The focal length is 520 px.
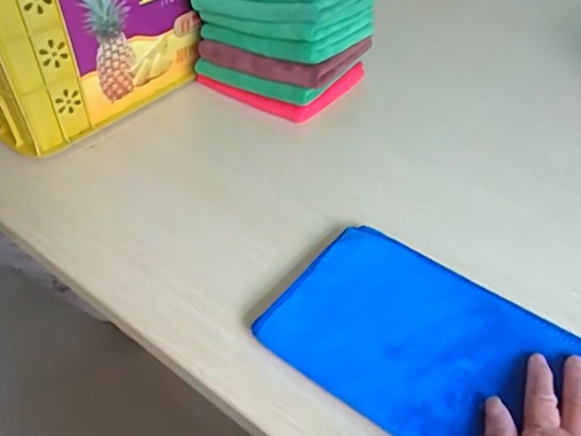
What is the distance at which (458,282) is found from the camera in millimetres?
463

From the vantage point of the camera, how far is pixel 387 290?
1.483 ft

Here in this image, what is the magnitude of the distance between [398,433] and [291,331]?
0.110 metres

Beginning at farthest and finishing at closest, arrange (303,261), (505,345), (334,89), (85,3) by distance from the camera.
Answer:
(334,89)
(85,3)
(303,261)
(505,345)

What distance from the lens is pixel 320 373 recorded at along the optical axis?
15.54 inches

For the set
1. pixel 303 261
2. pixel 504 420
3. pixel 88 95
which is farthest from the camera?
pixel 88 95

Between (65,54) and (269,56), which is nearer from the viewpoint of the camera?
(65,54)

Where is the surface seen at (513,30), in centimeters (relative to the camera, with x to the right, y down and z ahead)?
(58.5, -49.2, 136.3)

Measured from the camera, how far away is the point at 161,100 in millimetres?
725

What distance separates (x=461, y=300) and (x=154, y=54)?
1.636 feet

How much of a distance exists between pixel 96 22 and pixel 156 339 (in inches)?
15.17

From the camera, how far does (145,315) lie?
1.506ft

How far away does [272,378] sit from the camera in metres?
0.399

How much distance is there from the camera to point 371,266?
0.468m

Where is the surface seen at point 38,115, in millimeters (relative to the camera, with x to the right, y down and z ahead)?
(-293, -119, 603)

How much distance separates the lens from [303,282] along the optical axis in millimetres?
455

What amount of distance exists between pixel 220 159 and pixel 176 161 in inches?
2.09

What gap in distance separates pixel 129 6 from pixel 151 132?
0.499ft

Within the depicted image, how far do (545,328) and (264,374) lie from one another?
0.764ft

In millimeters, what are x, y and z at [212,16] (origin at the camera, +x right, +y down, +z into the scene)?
(-102, -262, 676)

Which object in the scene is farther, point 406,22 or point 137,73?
point 406,22

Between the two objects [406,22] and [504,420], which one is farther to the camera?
[406,22]

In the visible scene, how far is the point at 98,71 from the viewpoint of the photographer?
24.56 inches
